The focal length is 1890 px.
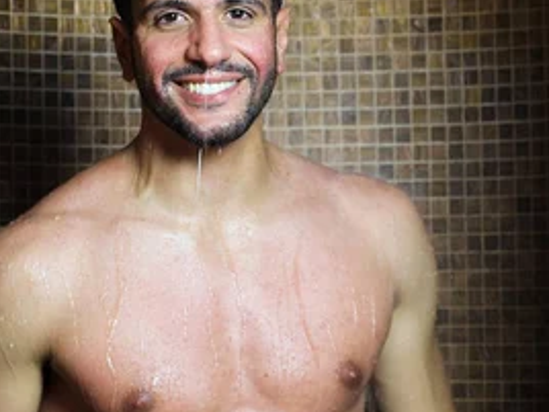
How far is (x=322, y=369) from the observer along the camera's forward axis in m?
2.56

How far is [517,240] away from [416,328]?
469mm

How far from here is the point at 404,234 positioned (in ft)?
8.85

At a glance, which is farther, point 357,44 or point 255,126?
point 357,44

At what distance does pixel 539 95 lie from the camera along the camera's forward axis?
10.1 ft

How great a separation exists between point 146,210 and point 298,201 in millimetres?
220

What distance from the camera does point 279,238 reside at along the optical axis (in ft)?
8.54

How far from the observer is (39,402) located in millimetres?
2524

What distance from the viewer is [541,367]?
122 inches

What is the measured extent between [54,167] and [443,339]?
71 centimetres

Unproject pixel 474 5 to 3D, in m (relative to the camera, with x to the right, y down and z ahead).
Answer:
(0.33, -0.34, 3.16)

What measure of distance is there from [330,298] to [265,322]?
0.10 metres

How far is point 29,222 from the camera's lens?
252 centimetres

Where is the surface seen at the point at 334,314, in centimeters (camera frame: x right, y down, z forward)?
(8, 15, 259)

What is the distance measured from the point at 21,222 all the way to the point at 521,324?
0.97m

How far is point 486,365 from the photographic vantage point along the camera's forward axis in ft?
10.3

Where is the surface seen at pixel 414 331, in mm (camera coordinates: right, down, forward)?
(200, 178, 2701)

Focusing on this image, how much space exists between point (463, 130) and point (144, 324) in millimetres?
865

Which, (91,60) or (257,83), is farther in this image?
(91,60)

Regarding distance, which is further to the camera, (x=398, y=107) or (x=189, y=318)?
(x=398, y=107)

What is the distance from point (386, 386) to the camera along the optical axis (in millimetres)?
2689
